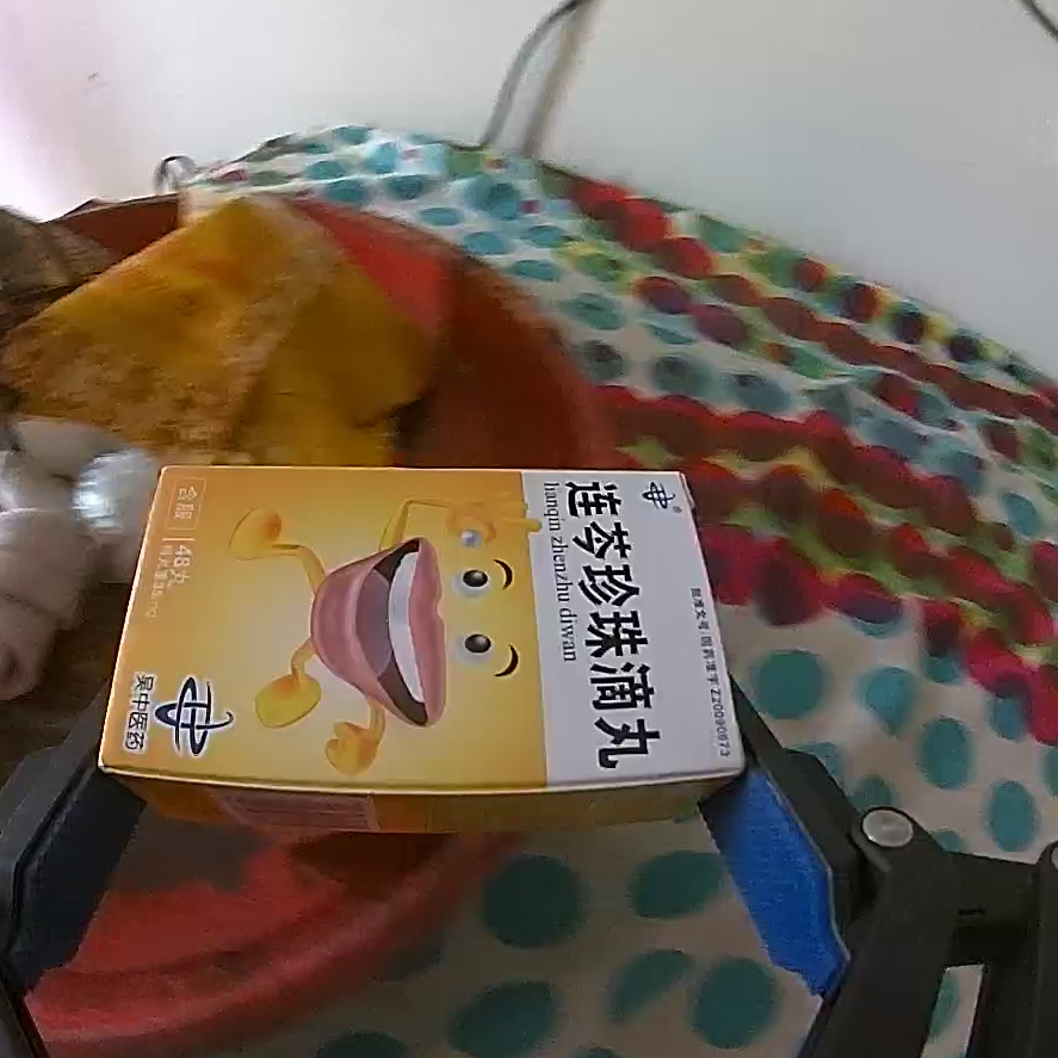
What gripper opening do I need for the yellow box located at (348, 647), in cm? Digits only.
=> 5.2
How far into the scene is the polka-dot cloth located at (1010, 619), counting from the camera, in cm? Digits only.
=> 19.9
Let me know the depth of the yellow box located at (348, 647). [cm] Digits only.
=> 9.4
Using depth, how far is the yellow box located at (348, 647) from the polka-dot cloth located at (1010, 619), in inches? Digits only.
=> 9.8
